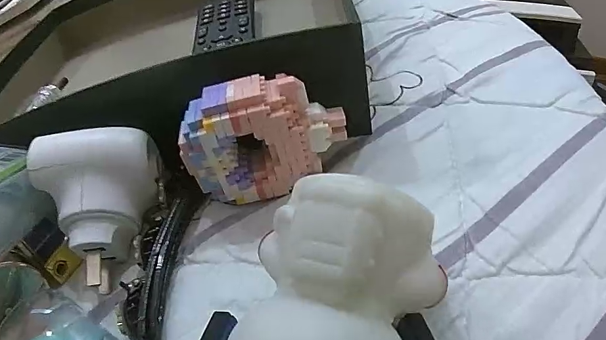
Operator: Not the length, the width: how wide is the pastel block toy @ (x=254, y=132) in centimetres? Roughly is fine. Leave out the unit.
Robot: 6
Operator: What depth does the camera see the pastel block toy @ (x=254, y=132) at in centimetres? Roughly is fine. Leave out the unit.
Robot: 14
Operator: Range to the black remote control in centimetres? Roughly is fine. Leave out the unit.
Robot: 25
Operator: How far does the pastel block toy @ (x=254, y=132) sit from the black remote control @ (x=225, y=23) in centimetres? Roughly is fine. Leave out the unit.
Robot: 16
